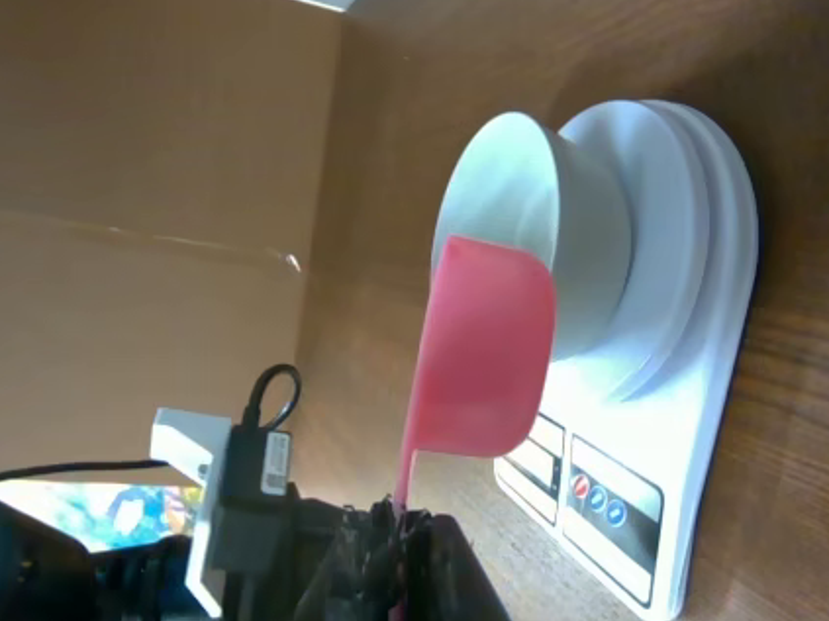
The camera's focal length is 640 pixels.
<question>how far till the fingertips are even with the scoop at (487,341)
In millimetres, please. A rough figure will do. Number only.</question>
<answer>30</answer>
<question>How far should the hand move laterally to line up with the scale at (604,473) in millimetres? A rough figure will do. Number only. Count right as positive.</question>
<answer>88</answer>
<question>quick check: the bowl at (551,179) left or right of the tool tip</question>
<answer>right</answer>
<question>What side-to-side motion aligns the claw with the scoop at (487,341) in millimetres? A rough figure will do. Number only. Use signs: + is right.</question>
<answer>13</answer>
<question>Is the scale still farther away than 400mm along the line the tool tip is pointing?</question>
<answer>no</answer>
<question>please estimate depth for the bowl
In millimetres, please. A rough figure will do. Number only.</question>
<answer>244</answer>
